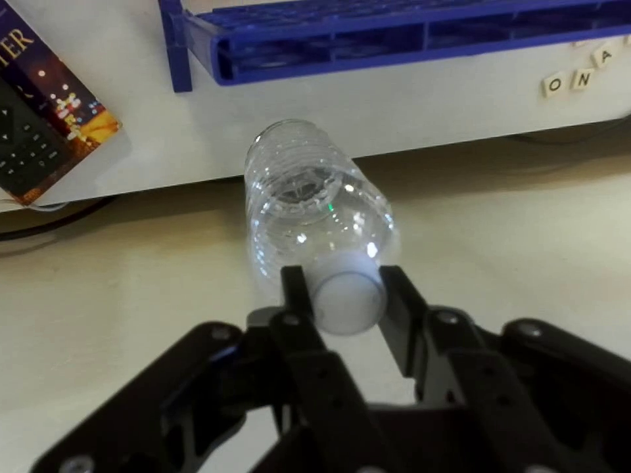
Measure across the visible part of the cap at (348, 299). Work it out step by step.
True size ≈ 2.8 cm
Opposite edges: (337, 253), (356, 333)
Size in pixels = √((356 - 337)² + (333 - 253)²) = 82 px
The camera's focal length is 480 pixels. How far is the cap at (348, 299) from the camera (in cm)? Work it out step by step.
Distance = focal length · true size / size in pixels = 480 · 2.8 / 82 = 16.4 cm
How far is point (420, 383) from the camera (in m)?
0.131
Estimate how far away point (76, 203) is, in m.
0.511
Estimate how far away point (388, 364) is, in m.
0.314
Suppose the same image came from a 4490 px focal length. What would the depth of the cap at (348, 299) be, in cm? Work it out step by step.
Distance = focal length · true size / size in pixels = 4490 · 2.8 / 82 = 153.3 cm
